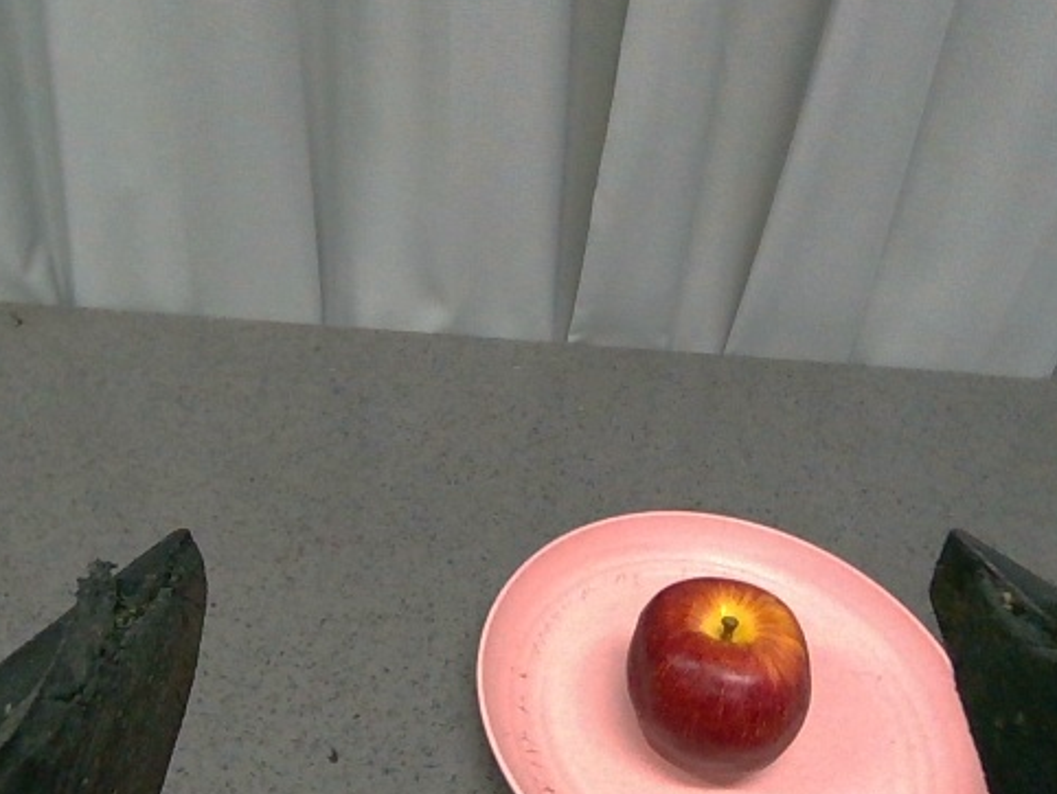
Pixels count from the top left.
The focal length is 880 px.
With x increasing rightward, is the step dx from the image centre to the apple positive? yes
To put the apple at the image centre by sliding the object itself, should it move right or left? left
